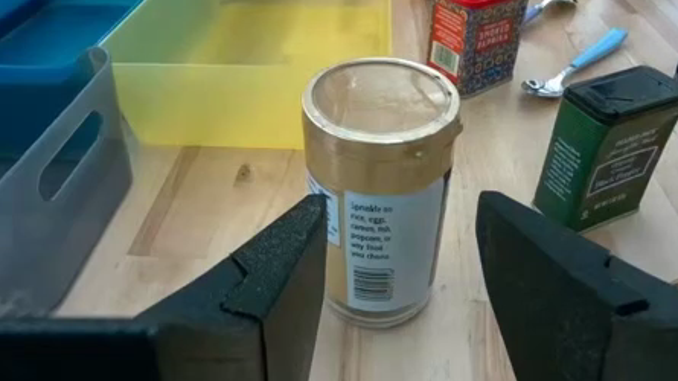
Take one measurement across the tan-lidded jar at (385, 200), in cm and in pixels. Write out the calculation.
True size ≈ 12.2 cm
Opposite edges: (378, 58), (392, 325)
Size in pixels = √((392 − 378)² + (325 − 58)²) = 267 px
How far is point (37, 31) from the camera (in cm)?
47.5
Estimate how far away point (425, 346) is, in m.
0.224
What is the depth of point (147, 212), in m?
0.287
